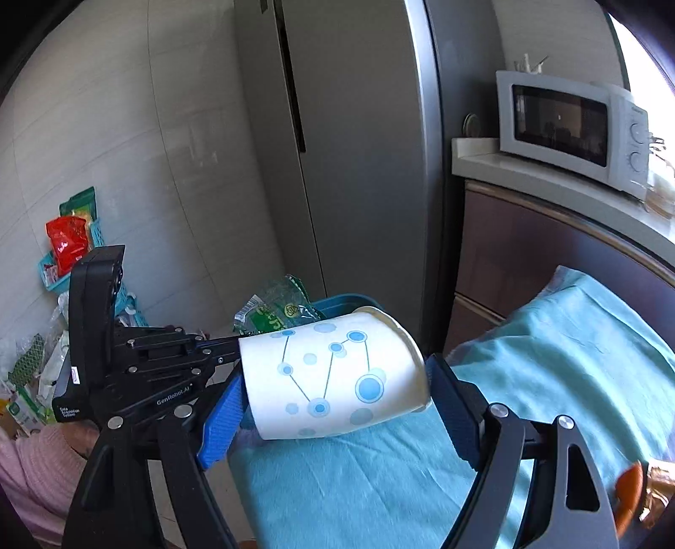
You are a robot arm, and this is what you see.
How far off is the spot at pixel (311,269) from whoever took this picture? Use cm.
120.5 centimeters
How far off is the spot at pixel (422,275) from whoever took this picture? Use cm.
64.6 centimeters
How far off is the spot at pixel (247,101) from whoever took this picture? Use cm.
90.5 centimeters
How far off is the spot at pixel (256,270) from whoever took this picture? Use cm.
140.1 centimeters
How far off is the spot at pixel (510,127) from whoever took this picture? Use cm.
47.8 centimeters
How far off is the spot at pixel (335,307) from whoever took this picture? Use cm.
36.8 centimeters
